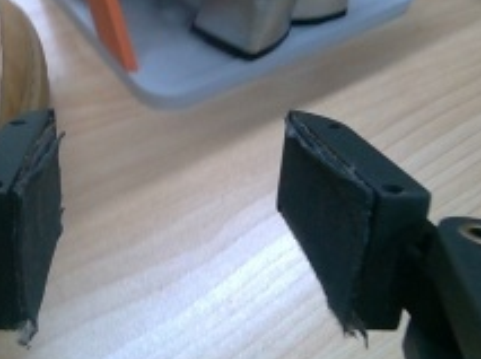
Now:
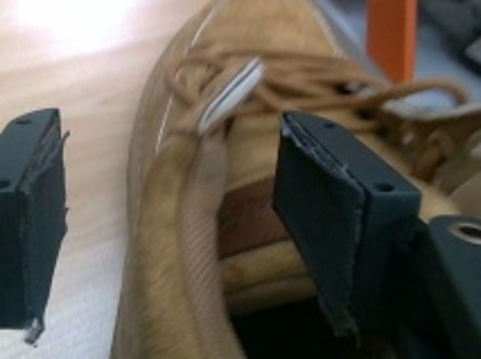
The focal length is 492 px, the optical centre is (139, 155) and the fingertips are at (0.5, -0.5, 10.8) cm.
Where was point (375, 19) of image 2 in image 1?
[92, 4]
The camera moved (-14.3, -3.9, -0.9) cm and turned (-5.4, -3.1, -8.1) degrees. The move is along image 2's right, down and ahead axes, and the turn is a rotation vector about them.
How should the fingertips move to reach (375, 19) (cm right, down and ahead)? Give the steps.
In image 1: (92, 4)
Lens distortion: small
With the camera's turn undone = (92, 4) rotated by (5.4, 3.1, 8.1) degrees = (143, -51)
Disparity in x = 143 − 375 = -232 px
Pixels from centre = 143 − 139 = 4 px
Depth = (focal length × move right − pixels from centre × move ahead) ÷ disparity = (492 × (-14.3) − 4 × (-0.9)) ÷ (-232) = (-7035.6 − (-3.6)) ÷ (-232) = -7032 ÷ (-232) = 30.3 cm
Right of the camera ≈ 14.7 cm
Down from the camera ≈ -8.5 cm
Offset = (right, down, depth) − fingertips = (14.7, -8.5, 30.3) − (0.5, -0.5, 10.8) = (14.2, -8.0, 19.5) cm
Is that point where the fingertips would close? no
